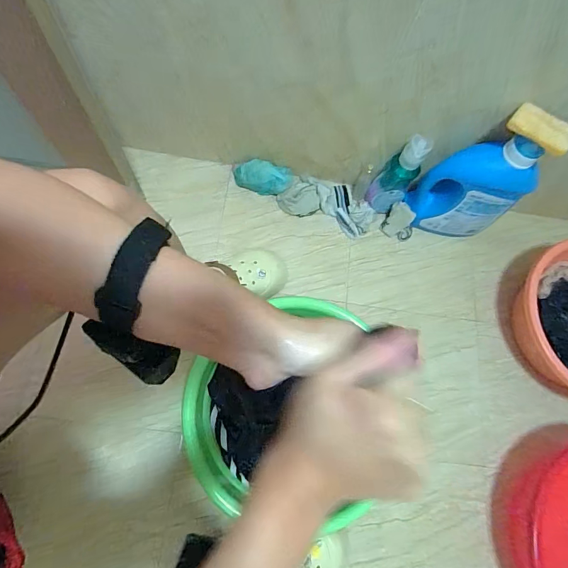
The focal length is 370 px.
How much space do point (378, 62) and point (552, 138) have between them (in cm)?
29.6

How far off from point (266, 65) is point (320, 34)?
107 millimetres

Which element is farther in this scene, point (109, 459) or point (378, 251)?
point (378, 251)

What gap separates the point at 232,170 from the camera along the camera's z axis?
0.849 meters

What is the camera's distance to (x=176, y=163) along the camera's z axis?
2.826 feet

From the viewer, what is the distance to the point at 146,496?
65.2 centimetres

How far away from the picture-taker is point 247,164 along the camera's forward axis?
0.827 meters

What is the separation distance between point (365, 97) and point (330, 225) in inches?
10.53

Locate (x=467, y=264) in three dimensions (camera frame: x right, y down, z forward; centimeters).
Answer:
(42.1, -4.4, 85.8)

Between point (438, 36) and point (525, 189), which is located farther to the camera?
point (525, 189)

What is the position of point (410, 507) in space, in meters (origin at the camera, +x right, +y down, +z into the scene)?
(0.233, 0.410, 0.688)

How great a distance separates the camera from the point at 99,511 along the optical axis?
65.1 cm

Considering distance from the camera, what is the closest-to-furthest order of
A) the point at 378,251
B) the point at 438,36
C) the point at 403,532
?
the point at 438,36 → the point at 403,532 → the point at 378,251

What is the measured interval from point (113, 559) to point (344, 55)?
35.42 inches

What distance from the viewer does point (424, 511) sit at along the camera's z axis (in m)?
0.688

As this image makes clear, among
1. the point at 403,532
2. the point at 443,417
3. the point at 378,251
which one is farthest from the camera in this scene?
the point at 378,251

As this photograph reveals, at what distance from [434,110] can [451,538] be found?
767 mm

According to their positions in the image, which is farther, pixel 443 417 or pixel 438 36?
pixel 443 417

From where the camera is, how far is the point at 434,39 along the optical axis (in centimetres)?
54.9

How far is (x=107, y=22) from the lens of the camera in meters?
0.591

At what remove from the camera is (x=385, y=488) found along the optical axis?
0.210m

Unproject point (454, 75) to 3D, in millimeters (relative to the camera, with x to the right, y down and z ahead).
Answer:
(269, -329, 589)

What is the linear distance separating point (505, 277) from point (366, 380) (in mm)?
795
